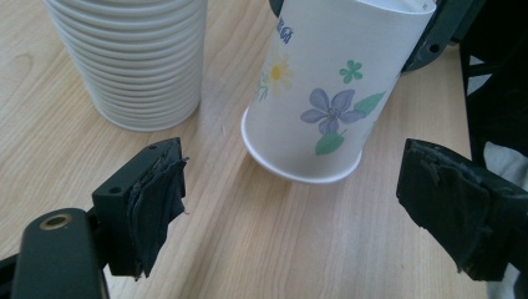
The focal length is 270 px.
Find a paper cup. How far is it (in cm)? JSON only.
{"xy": [344, 40], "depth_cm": 9.4}
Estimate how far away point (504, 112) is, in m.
0.312
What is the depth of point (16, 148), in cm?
15.4
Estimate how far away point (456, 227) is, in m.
0.065
